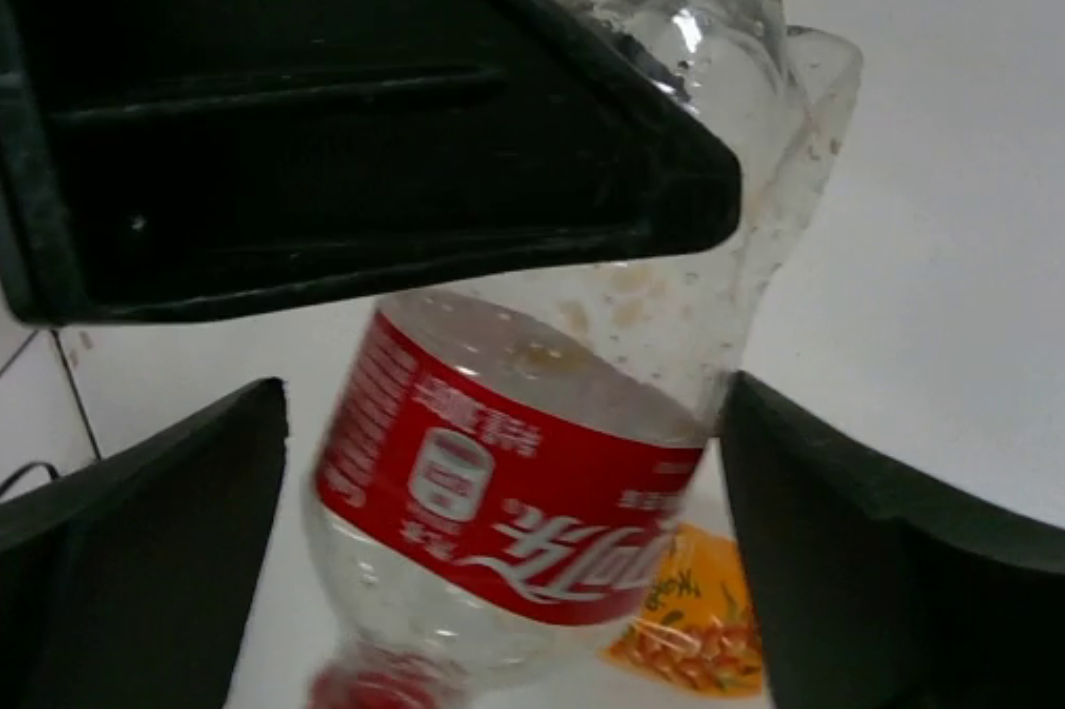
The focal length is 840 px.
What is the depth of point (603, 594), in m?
0.12
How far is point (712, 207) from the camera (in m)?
0.10
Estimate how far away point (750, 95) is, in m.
0.12
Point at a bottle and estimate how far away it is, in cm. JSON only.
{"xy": [523, 421], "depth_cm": 11.2}
